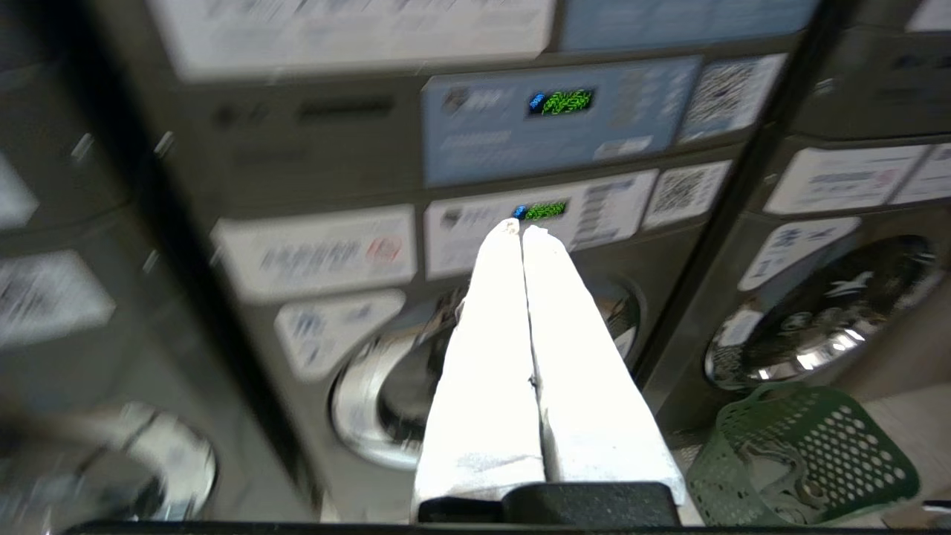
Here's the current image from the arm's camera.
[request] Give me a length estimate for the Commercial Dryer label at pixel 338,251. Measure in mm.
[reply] 199 mm
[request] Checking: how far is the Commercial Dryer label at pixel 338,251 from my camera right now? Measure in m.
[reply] 0.521 m
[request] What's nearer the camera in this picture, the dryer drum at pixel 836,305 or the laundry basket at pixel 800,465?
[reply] the dryer drum
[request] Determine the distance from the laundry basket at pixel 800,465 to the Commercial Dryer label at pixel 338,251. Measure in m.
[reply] 1.347 m
